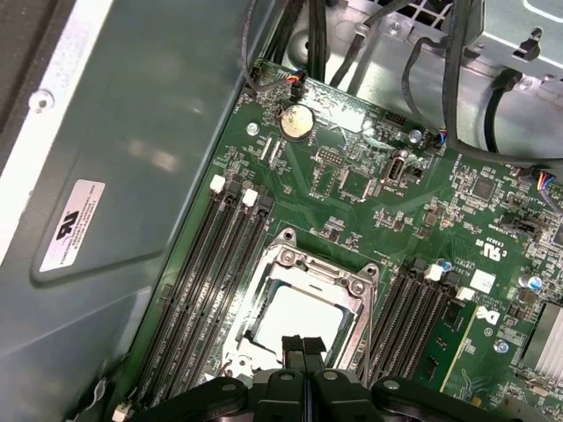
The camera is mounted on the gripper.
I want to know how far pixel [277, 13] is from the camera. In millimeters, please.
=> 227
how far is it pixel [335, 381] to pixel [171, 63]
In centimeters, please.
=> 12.3
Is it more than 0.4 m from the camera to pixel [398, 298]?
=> nope
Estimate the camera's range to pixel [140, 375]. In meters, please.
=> 0.216
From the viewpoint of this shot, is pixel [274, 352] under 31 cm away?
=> yep
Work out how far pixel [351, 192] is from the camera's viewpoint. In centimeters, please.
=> 21.6
